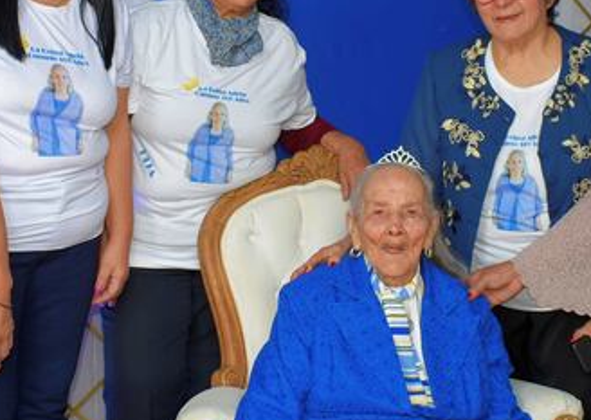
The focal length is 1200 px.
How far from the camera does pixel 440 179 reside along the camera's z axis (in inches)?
88.5

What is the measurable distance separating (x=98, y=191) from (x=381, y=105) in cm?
138

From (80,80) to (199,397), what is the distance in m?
0.59

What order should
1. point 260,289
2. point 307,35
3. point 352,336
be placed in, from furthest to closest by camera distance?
point 307,35, point 260,289, point 352,336

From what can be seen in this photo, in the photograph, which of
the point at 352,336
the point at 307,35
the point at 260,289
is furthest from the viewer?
the point at 307,35

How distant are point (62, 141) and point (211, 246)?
0.38 metres

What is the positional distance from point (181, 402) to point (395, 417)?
0.68m

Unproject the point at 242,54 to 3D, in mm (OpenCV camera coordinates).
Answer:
(-106, -308, 2383)

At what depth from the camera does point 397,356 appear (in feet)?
6.36

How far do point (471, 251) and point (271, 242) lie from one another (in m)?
0.39

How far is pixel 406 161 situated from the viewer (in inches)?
84.4

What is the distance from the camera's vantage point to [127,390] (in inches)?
95.0

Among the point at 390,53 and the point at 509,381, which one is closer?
the point at 509,381

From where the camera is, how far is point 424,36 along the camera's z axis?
11.1ft

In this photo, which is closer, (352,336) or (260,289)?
(352,336)

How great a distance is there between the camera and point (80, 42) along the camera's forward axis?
82.4 inches

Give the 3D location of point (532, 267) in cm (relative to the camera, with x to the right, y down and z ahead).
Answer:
(41, 10, 209)

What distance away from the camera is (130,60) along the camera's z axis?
224 centimetres

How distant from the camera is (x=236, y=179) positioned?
242 centimetres

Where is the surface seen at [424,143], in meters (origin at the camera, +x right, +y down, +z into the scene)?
(0.24, -0.12, 2.25)

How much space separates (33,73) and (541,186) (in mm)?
910

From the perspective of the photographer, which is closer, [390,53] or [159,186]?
[159,186]

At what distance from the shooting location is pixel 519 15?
7.02ft
